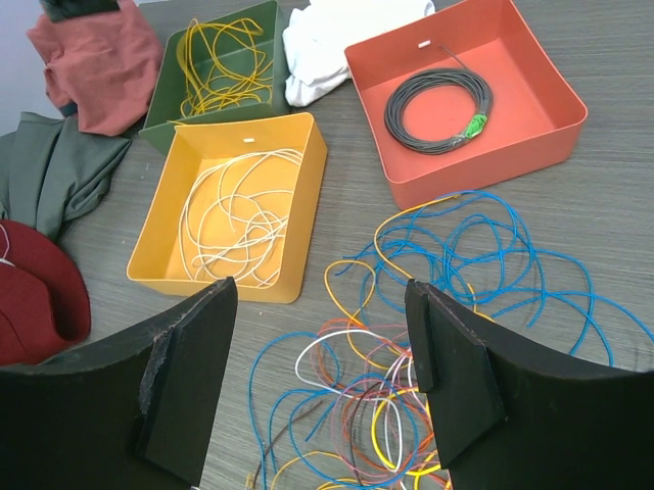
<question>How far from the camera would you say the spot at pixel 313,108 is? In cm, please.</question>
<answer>Roughly 52.2 centimetres</answer>
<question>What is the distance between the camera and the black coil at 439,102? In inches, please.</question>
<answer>Roughly 18.2 inches</answer>
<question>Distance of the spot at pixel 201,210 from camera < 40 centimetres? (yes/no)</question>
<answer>No</answer>
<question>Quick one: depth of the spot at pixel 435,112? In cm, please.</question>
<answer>Roughly 45.9 centimetres</answer>
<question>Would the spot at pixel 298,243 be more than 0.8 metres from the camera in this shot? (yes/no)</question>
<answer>No</answer>
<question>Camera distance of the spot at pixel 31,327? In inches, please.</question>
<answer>Roughly 18.2 inches</answer>
